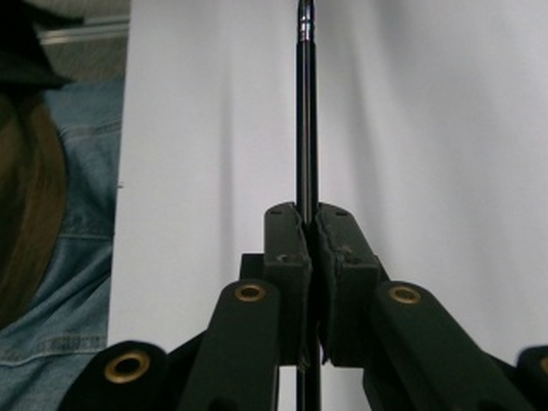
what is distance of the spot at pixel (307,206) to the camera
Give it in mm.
Close to 104 mm.
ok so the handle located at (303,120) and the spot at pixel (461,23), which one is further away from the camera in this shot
The spot at pixel (461,23) lies farther out.
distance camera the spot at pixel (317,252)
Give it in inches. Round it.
Maybe 4 in.
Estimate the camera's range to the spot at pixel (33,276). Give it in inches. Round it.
Roughly 10 in.
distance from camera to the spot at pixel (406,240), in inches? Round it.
Estimated at 7 in.
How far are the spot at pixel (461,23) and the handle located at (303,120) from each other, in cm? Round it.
Around 19 cm.
